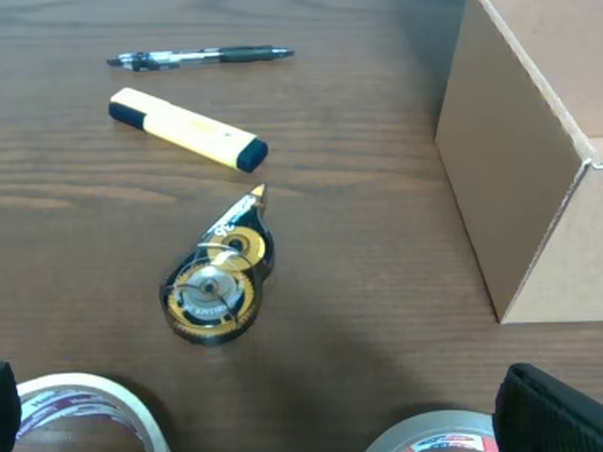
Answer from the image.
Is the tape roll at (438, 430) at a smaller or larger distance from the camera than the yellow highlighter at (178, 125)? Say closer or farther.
closer
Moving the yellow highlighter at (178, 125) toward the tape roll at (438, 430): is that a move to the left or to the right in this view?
right
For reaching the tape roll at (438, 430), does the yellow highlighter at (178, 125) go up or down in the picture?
down
